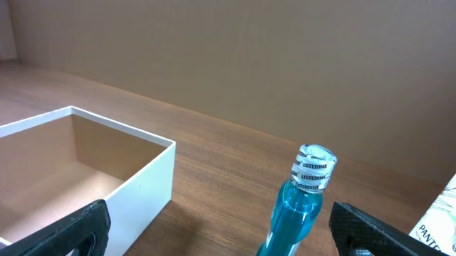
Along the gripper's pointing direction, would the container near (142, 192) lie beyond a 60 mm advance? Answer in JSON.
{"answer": true}
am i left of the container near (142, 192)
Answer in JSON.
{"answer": false}
